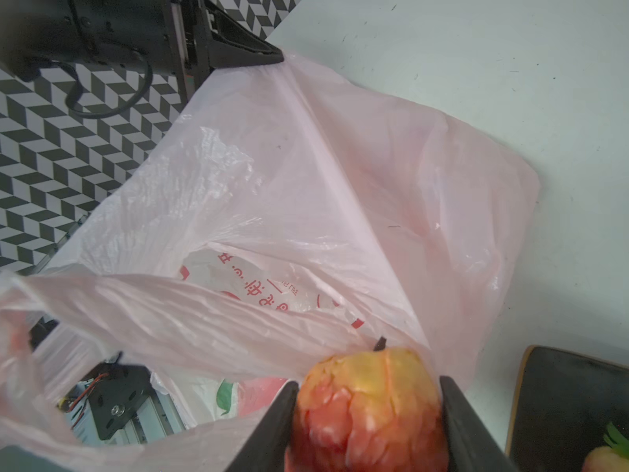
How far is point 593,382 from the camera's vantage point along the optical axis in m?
0.156

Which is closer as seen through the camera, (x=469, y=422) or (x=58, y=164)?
(x=469, y=422)

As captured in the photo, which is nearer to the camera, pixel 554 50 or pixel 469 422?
pixel 469 422

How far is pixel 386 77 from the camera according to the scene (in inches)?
14.15

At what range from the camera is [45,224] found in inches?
21.02

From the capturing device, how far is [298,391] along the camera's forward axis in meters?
0.085

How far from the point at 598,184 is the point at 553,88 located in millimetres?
115

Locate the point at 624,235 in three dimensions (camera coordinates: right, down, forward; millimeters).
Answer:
(250, -1, 183)

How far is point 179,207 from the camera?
20.4 cm

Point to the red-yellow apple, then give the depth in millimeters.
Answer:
(369,420), 69 millimeters

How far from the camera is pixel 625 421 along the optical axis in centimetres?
14.3

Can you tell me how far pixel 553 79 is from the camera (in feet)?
0.839

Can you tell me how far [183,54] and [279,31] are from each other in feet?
1.270

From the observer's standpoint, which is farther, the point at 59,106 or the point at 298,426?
the point at 59,106

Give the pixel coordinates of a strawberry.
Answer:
(603,461)

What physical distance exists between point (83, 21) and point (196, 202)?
5.75 inches

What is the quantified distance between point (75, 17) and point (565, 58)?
0.445 metres

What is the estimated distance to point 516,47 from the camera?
0.948 feet

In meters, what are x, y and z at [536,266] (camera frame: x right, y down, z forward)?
(0.188, 0.024, 0.202)
